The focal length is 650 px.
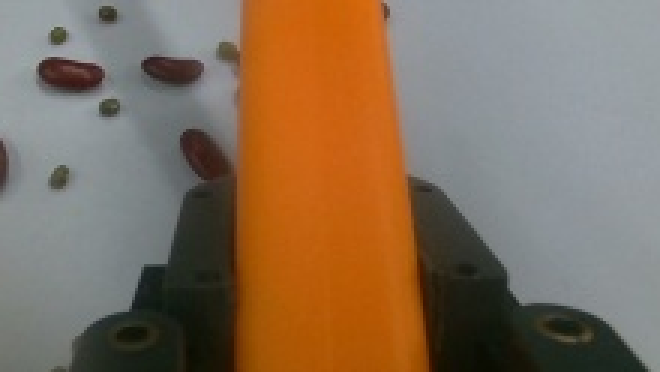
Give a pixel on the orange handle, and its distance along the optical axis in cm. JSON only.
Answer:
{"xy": [319, 133], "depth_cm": 8.4}

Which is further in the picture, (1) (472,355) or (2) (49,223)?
(2) (49,223)

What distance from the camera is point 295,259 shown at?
7.8cm

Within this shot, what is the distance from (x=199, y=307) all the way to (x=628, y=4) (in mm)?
218

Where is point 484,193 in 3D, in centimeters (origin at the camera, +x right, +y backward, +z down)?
(4.0, -17.8, 0.2)

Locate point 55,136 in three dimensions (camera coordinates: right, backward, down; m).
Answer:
(-0.067, -0.153, -0.012)

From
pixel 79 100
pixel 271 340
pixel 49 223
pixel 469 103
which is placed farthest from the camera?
pixel 469 103

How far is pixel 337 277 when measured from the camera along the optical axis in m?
0.076

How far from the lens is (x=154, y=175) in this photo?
0.155m

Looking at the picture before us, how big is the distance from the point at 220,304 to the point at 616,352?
4.2cm

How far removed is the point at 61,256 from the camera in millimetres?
137

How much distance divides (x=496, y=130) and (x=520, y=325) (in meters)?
0.125

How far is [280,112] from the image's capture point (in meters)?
0.086

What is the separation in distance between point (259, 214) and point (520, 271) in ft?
0.338

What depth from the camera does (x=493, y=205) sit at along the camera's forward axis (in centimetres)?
17.7

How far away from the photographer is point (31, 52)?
16.5 centimetres

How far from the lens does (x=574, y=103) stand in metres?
0.206

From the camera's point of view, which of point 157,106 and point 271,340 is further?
point 157,106
